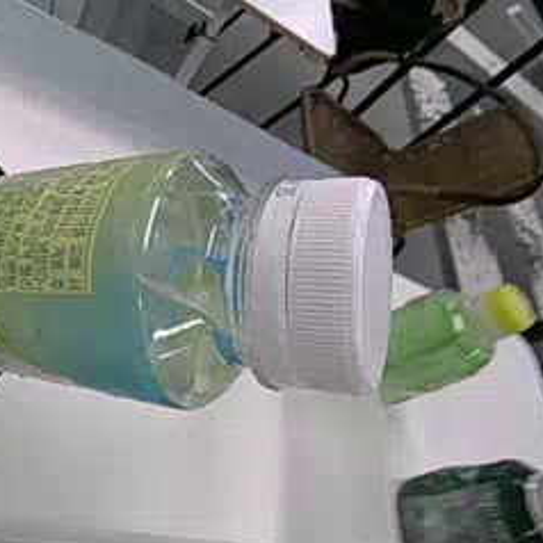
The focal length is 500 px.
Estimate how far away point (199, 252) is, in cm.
9.4
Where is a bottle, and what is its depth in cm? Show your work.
Pixel: (448, 327)
Edges: (437, 292), (466, 378)
Apparent span = √((466 - 437)² + (378 - 292)²) = 91 px
Actual span ≈ 6.0 cm
Distance from the camera = focal length × actual span / apparent span = 500 × 6.0 / 91 = 33.0 cm
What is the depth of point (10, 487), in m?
0.251
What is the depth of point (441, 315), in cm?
32.5
